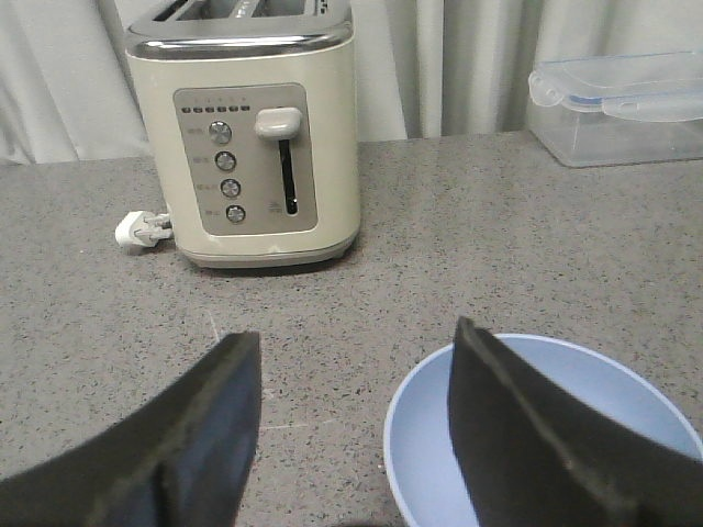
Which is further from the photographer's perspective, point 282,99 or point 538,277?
point 538,277

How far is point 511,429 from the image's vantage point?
0.286ft

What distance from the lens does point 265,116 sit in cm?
33.3

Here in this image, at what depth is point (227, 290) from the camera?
41.4 centimetres

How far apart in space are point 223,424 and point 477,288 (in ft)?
1.09

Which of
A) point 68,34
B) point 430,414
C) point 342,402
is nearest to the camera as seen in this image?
point 430,414

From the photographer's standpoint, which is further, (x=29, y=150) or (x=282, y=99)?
(x=29, y=150)

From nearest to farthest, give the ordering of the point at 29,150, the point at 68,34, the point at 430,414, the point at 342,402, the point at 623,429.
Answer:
the point at 623,429, the point at 430,414, the point at 342,402, the point at 68,34, the point at 29,150

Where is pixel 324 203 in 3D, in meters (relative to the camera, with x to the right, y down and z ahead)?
(-0.020, -0.026, 0.391)

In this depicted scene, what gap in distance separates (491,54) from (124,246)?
0.43m

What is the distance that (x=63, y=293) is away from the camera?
0.42 metres

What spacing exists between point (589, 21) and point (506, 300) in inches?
15.05

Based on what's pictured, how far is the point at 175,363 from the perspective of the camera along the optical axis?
1.160ft

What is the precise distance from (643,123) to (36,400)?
0.55 m

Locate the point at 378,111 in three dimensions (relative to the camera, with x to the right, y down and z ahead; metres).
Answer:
(0.030, -0.146, 0.617)

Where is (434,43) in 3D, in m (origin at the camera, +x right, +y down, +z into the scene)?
(0.088, -0.210, 0.580)

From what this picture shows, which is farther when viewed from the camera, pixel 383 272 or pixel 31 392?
pixel 383 272

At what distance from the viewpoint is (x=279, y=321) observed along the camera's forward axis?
383mm

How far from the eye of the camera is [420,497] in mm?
248

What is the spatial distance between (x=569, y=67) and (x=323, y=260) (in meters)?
0.36

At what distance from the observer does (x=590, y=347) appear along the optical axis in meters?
0.35

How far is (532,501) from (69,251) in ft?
1.55

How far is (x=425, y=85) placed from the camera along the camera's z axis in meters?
0.61
